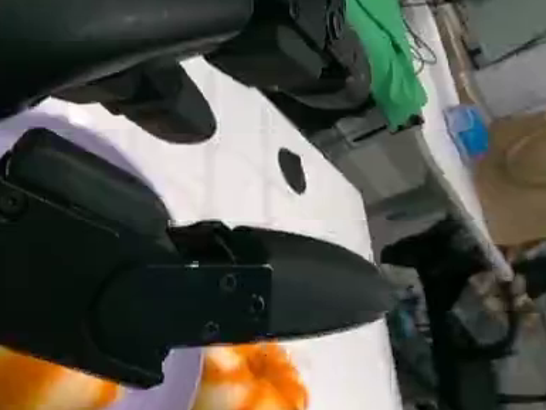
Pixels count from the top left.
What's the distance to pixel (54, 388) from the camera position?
about 0.26 metres
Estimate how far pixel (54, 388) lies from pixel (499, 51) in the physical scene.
about 1.20 metres
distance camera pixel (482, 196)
about 1.34 metres
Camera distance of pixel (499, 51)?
about 1.21 metres
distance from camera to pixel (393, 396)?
about 0.66 metres
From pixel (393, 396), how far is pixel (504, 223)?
about 0.77 metres
